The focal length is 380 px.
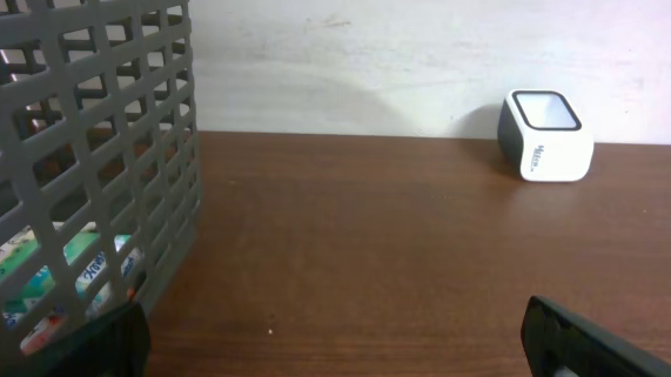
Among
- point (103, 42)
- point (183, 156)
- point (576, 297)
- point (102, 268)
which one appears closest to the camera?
point (103, 42)

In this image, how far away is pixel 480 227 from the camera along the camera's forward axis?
1.370 feet

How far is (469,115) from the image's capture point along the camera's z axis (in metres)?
0.603

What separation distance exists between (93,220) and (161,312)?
5.69 inches

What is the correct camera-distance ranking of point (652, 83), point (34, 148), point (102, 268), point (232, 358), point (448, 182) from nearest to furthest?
1. point (34, 148)
2. point (102, 268)
3. point (232, 358)
4. point (448, 182)
5. point (652, 83)

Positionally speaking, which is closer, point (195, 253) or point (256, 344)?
point (256, 344)

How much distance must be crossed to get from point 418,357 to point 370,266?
10.1 cm

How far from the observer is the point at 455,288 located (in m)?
0.339

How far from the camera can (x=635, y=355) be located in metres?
0.066

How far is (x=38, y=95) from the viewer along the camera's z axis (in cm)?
14.9

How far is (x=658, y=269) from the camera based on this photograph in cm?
36.1

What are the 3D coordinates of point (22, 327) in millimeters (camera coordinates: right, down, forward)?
(-130, 58, 158)

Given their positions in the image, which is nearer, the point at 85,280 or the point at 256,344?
the point at 85,280

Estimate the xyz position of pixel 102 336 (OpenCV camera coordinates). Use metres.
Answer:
(-0.048, 0.030, 0.078)

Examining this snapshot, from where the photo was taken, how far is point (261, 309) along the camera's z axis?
0.316 metres

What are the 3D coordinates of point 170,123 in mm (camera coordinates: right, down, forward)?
(-121, -48, 281)

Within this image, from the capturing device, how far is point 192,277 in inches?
13.61

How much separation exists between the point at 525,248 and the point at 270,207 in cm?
27.8

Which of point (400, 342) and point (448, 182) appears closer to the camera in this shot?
point (400, 342)

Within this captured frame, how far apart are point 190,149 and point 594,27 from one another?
56.0 cm

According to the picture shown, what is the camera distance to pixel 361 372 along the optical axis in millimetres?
268

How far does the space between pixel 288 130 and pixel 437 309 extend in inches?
16.23

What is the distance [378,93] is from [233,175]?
0.846 feet
